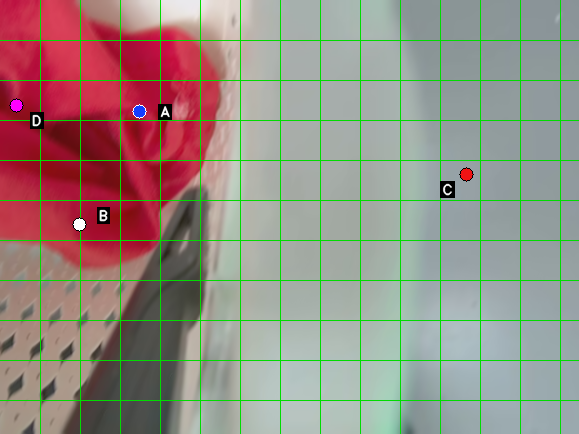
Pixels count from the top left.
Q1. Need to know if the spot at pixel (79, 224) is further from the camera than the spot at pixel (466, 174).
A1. no

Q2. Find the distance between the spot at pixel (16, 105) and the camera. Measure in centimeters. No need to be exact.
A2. 16

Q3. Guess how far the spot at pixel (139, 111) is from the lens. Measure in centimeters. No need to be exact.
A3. 17

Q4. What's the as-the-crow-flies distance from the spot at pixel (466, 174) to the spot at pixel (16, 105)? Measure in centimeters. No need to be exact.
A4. 28

